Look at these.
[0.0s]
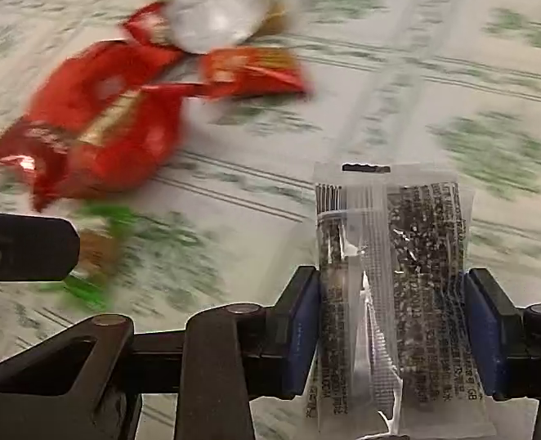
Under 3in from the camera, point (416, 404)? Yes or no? No
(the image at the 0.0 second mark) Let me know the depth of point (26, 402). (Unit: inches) 2.8
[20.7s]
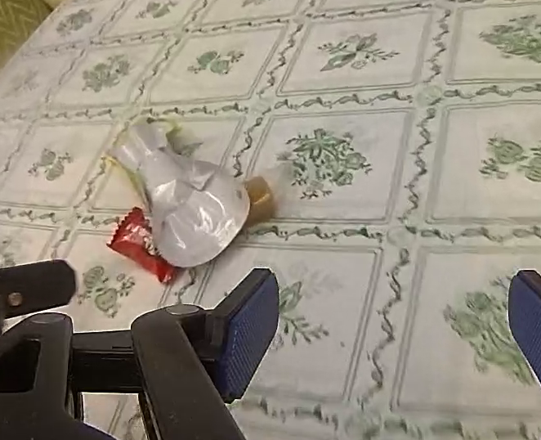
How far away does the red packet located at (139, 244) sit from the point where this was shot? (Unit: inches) 12.1
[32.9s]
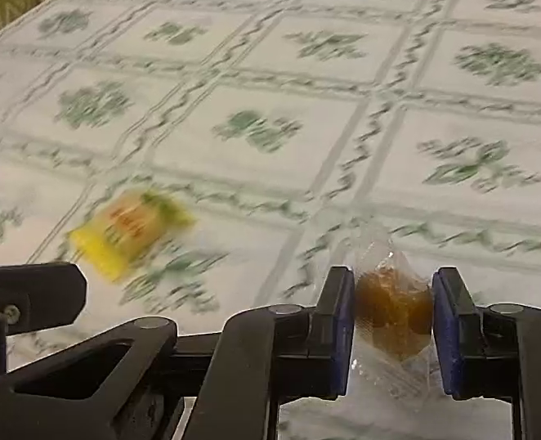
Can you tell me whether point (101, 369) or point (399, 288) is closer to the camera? point (101, 369)
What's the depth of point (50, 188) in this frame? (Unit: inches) 11.0
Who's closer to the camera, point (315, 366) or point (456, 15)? point (315, 366)
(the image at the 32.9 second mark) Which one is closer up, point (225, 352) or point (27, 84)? point (225, 352)
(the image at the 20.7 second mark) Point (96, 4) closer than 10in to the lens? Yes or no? No
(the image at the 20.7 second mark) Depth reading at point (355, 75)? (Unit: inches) 13.7
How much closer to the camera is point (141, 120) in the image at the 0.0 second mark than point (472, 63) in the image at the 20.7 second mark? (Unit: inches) 3.2
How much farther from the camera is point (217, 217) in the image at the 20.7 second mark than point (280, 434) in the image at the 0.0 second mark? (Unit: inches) 5.1
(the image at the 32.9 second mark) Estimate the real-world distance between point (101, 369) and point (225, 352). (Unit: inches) 0.8
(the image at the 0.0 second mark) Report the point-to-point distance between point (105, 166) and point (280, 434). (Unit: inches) 4.7
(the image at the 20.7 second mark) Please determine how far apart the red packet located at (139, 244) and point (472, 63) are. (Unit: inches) 8.1
